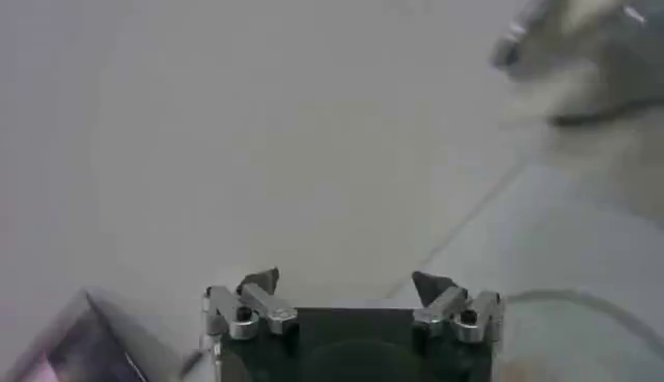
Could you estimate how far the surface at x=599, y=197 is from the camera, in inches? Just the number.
16.7
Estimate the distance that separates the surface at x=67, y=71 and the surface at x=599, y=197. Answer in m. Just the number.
0.856
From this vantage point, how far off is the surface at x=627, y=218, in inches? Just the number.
14.7
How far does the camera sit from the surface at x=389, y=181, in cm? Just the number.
63.8
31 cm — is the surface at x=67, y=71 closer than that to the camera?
No.
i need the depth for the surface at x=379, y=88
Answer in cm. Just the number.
61.2
